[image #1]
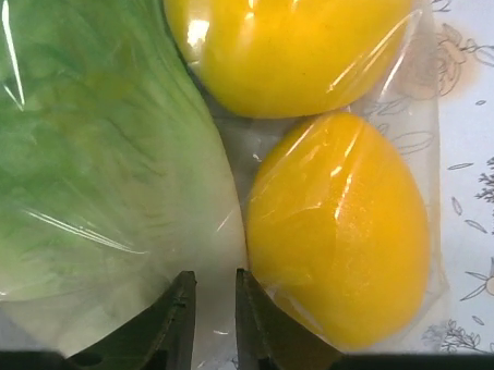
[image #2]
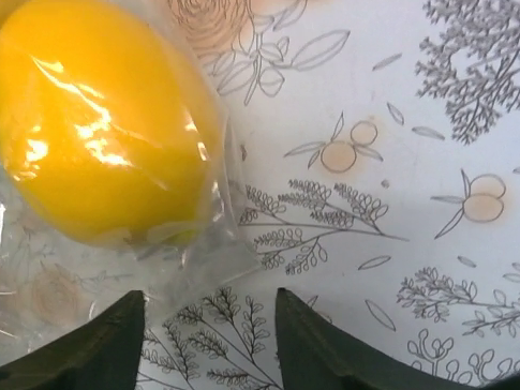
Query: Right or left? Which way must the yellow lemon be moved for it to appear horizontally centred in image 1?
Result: left
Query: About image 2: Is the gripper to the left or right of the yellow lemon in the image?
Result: right
